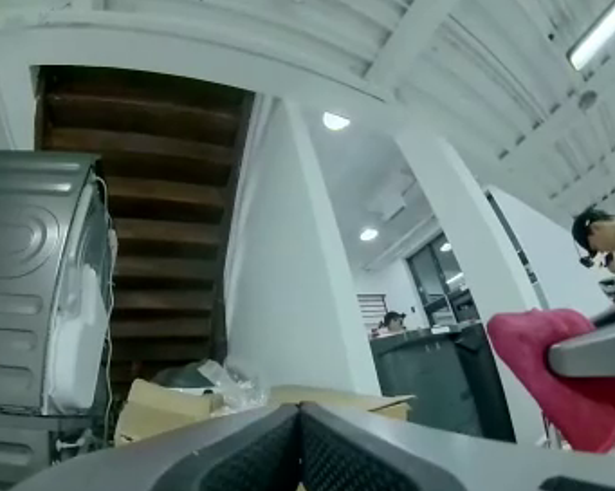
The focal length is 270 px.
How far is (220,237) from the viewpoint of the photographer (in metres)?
1.876

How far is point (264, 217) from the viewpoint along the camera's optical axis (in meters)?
1.588

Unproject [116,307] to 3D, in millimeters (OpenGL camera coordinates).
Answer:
(-1411, -437, -1703)

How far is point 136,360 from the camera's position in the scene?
6.201 ft

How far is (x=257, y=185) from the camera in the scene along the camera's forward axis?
1.774m

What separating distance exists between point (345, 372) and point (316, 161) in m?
0.914

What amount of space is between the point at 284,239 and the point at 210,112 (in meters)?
0.914

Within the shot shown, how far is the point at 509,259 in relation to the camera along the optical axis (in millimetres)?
1132

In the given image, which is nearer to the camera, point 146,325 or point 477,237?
point 477,237

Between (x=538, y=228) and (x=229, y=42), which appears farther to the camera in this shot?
(x=538, y=228)

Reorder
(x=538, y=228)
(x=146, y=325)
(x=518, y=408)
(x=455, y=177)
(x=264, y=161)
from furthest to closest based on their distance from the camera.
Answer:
(x=538, y=228), (x=146, y=325), (x=264, y=161), (x=455, y=177), (x=518, y=408)

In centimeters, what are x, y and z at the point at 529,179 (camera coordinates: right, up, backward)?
(281.2, 89.3, -291.1)

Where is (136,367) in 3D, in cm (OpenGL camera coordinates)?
(-146.5, -101.8, -192.2)

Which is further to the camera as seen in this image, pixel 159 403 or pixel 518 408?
pixel 518 408

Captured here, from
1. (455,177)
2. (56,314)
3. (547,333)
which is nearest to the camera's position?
(547,333)

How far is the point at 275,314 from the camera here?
1.322 m

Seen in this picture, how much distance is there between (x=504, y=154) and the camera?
255.5 centimetres

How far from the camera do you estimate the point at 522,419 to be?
0.890 meters

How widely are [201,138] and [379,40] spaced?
1293 millimetres

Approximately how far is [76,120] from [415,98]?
7.546ft

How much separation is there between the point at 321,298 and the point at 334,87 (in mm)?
1243

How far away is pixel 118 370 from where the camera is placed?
1.853 m

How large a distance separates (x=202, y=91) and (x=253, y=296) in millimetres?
1356
